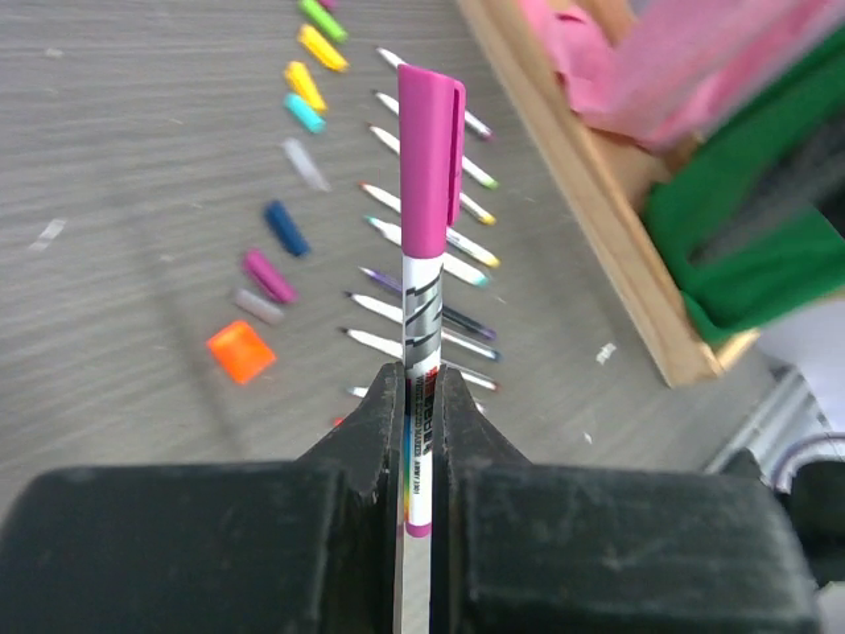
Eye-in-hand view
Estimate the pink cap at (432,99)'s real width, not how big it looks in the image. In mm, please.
14
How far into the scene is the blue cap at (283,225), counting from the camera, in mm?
353
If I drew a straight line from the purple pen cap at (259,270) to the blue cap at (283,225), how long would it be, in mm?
39
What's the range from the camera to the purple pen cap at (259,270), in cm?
33.4
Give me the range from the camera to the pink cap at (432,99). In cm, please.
10.5
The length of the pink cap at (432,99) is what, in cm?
4.0
